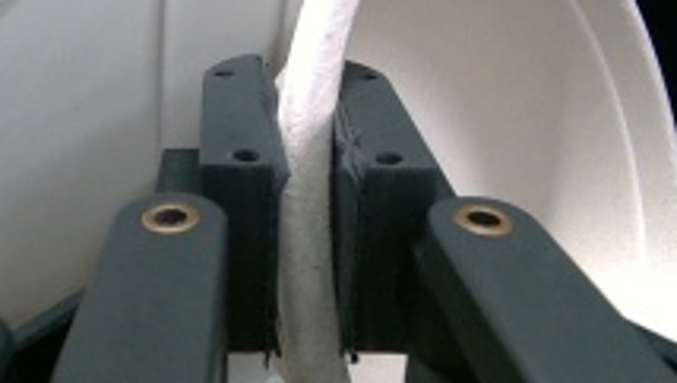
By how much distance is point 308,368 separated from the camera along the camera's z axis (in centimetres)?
9.9

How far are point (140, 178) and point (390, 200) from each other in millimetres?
83

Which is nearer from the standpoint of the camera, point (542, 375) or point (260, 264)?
point (542, 375)

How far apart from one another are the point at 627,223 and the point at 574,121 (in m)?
0.033

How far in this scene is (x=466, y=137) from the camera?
0.212 m

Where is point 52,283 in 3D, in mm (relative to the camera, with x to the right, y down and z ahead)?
(-62, 20, 143)

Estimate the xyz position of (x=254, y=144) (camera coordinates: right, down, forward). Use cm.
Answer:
(-1.1, -0.6, 8.9)

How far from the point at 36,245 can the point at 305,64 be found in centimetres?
7.6

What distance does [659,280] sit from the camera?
0.703 feet

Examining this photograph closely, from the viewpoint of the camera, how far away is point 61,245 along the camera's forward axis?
142 mm

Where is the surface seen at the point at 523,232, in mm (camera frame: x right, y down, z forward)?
(20, 4, 80)

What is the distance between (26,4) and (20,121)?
0.076ft

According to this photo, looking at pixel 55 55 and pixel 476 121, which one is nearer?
pixel 55 55

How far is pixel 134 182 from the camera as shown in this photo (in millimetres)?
151

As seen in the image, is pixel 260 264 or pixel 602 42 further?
pixel 602 42

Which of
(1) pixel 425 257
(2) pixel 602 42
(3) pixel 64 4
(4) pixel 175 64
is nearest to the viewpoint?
(1) pixel 425 257

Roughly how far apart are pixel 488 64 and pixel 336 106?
11.5 centimetres

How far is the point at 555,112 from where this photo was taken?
215 mm

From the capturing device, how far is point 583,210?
0.219m

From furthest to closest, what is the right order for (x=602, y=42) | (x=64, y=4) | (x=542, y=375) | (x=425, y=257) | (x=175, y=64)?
(x=602, y=42), (x=175, y=64), (x=64, y=4), (x=425, y=257), (x=542, y=375)

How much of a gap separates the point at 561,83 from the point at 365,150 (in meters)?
0.141

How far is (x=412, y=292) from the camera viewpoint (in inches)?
3.48

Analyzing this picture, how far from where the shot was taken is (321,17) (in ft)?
0.332
